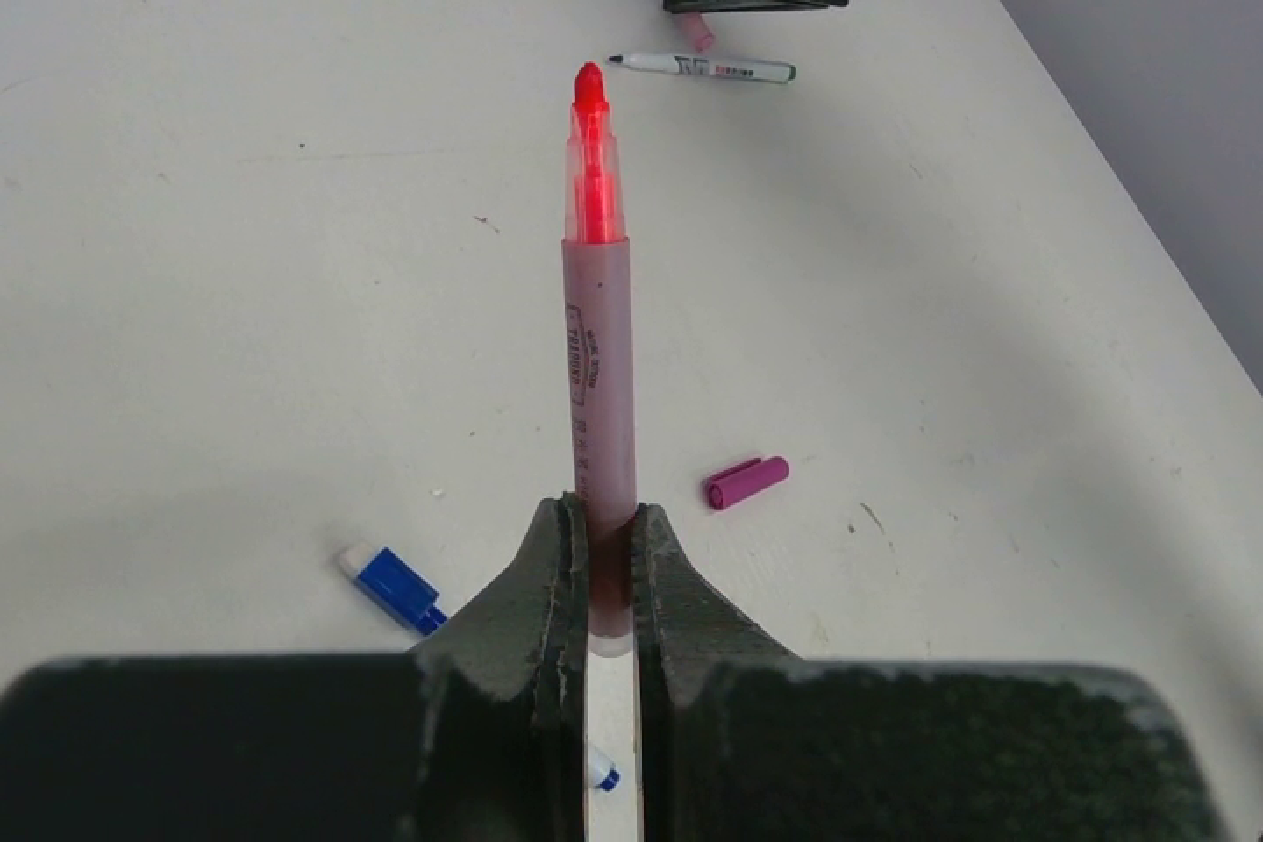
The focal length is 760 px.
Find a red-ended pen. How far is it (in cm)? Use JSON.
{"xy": [595, 246], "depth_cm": 11.9}
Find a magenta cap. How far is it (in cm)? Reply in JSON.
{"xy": [735, 483], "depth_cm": 30.8}
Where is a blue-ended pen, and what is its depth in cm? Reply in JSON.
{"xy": [379, 574], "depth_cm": 22.7}
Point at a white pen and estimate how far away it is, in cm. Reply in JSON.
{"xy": [658, 62], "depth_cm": 40.5}
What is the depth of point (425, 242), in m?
0.295
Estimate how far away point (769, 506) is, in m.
0.323
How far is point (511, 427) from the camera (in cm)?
28.0
